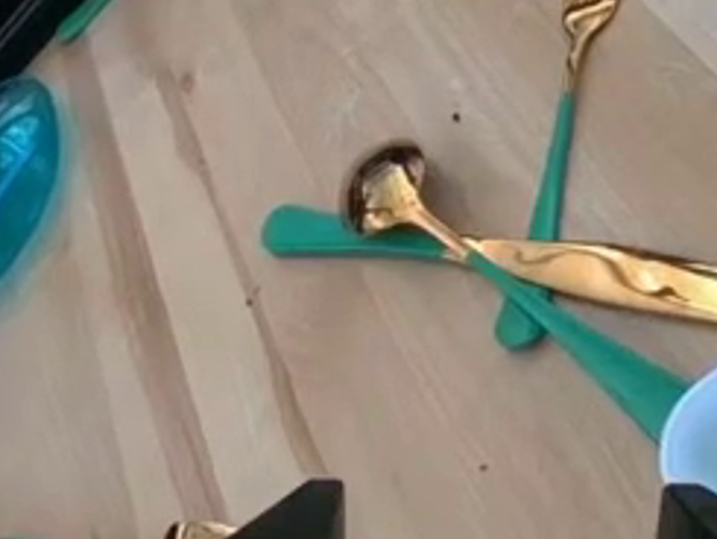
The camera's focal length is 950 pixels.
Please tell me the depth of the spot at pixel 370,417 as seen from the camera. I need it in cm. Estimated at 33.4 centimeters.
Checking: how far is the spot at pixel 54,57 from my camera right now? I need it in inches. 24.4 inches, roughly.
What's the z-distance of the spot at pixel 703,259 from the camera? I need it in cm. It's 27.8 centimeters away.
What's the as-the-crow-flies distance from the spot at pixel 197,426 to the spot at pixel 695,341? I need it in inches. I'd say 8.2 inches.
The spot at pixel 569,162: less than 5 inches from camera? No.
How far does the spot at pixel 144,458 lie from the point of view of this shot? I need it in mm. The depth is 405 millimeters.
